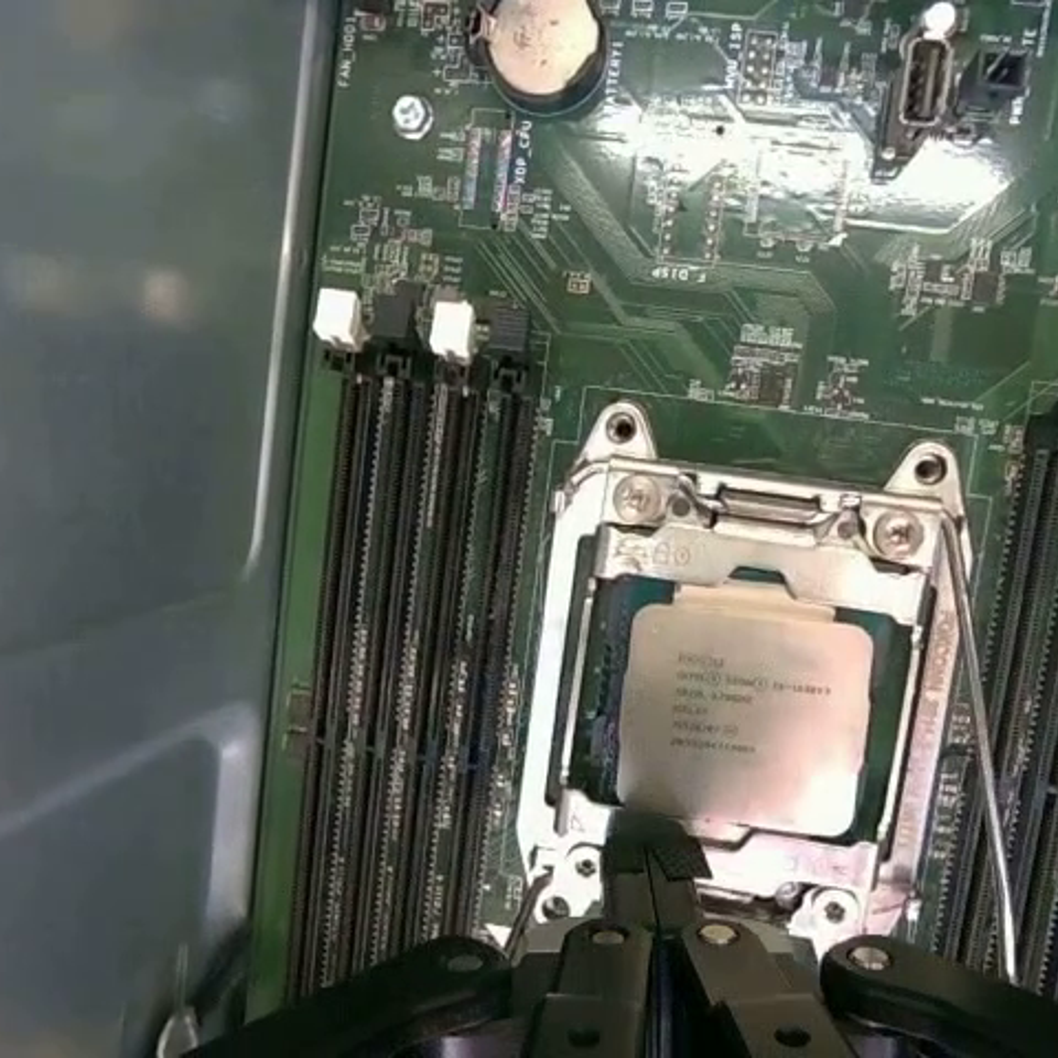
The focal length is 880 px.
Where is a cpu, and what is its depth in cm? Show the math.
Position in the image: (748, 710)
Endpoints: (623, 692), (867, 730)
Size in the image = sqrt((867 - 623)^2 + (730 - 692)^2) = 247 px
Physical size ≈ 4.4 cm
Depth = focal length * physical size / size in the image = 880 * 4.4 / 247 = 15.7 cm
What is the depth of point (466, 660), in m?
0.170
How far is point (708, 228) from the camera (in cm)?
16.0
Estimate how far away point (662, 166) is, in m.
0.160
